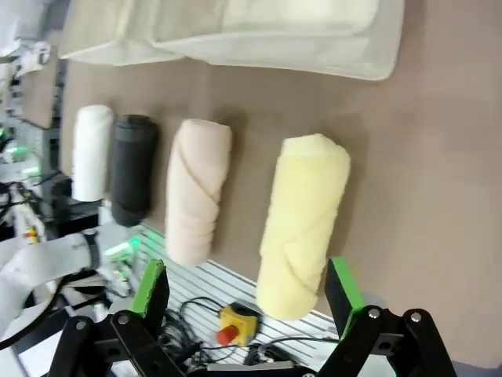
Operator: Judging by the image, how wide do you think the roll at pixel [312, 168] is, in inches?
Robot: 2.8
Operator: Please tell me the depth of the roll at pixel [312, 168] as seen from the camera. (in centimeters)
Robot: 27.2
